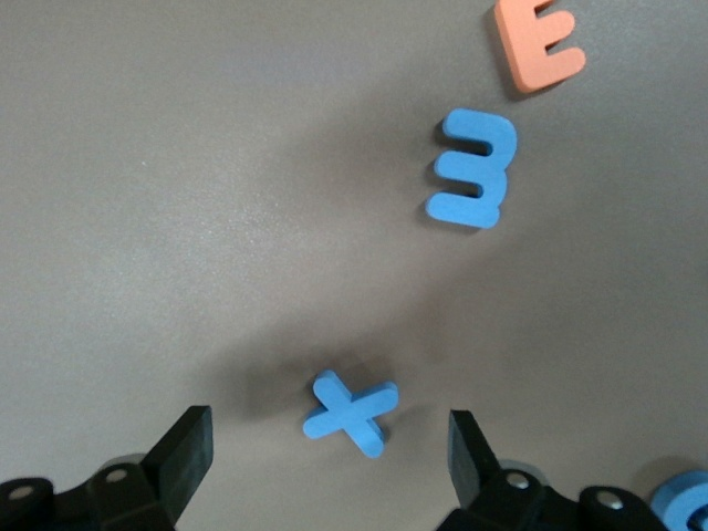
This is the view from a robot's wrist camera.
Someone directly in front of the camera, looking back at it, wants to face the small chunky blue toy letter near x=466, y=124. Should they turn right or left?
Left
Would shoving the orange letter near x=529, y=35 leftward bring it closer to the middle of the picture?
Yes
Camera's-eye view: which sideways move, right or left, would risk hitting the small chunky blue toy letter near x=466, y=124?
Right
